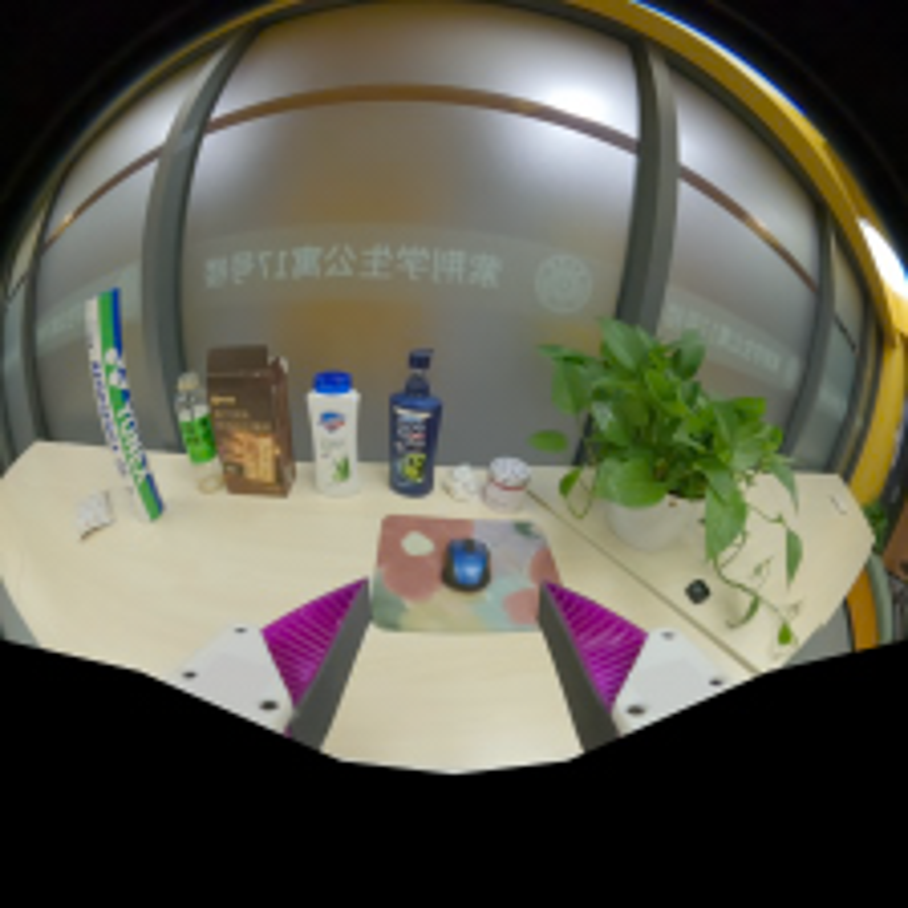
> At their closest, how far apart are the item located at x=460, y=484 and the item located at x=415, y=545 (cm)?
10.8 centimeters
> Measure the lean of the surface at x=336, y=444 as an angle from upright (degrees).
2 degrees
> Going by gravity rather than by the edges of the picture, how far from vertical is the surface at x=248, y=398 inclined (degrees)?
0 degrees
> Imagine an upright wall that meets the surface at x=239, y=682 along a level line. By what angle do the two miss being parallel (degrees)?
62 degrees
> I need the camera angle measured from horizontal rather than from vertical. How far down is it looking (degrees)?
31 degrees
